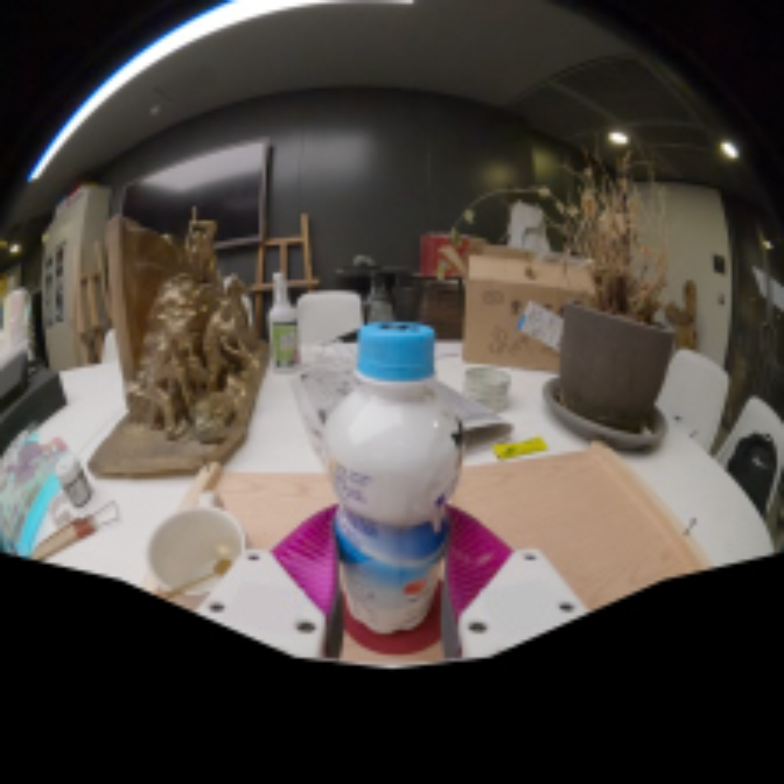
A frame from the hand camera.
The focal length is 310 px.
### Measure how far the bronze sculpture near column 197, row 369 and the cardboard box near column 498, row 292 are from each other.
A straight line from the bronze sculpture near column 197, row 369 to the cardboard box near column 498, row 292 would be 0.652 metres long.

